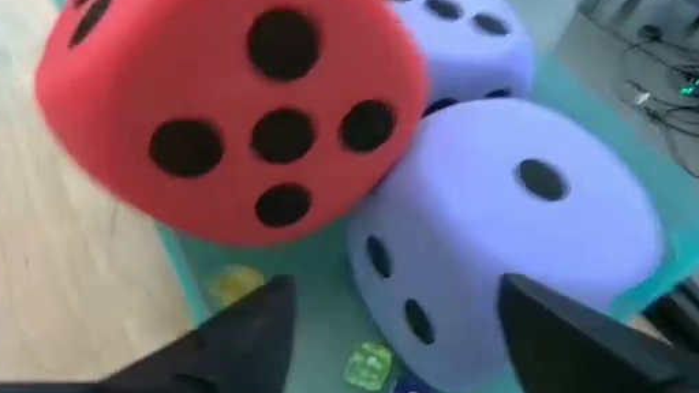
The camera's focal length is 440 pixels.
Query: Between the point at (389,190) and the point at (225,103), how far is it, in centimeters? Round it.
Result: 6 cm.
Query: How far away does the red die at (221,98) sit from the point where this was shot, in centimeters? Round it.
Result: 10 cm.
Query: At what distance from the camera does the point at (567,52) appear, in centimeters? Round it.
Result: 208 cm.
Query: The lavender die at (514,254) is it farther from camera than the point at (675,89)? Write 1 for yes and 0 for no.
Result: 0
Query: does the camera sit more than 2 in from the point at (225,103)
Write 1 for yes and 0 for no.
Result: 1
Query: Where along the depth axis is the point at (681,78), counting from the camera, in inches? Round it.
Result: 85 in.
